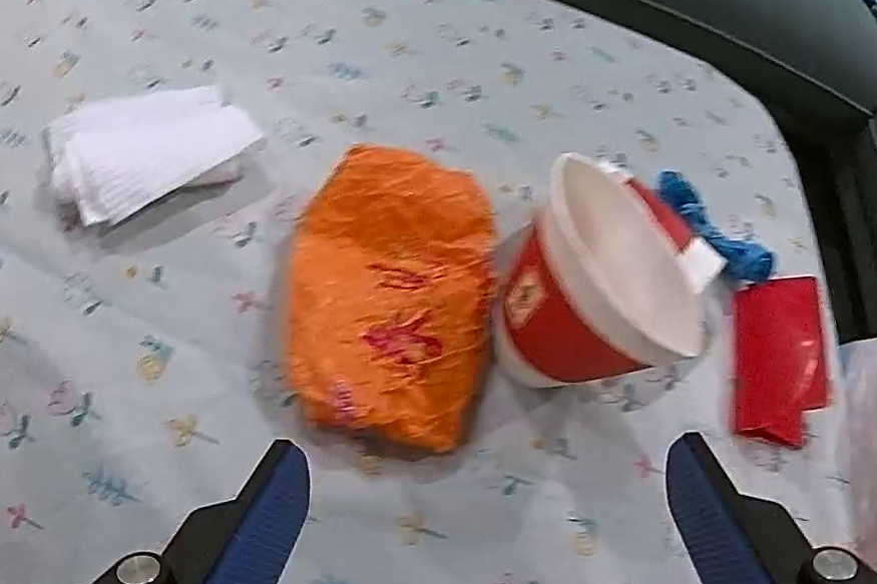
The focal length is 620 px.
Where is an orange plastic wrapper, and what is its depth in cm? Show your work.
Pixel: (389, 304)
Edge pixels: (291, 281), (488, 310)
Apparent size = sqrt((488 - 291)^2 + (310 - 281)^2) = 199 px
Real size: about 8.4 cm
Depth = focal length * real size / apparent size = 620 * 8.4 / 199 = 26.2 cm
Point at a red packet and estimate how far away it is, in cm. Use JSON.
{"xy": [779, 381], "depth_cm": 29.3}
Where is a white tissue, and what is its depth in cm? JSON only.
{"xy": [121, 154], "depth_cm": 24.4}
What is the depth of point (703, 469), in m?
0.100
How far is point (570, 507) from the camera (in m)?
0.252
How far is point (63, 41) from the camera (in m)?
0.287
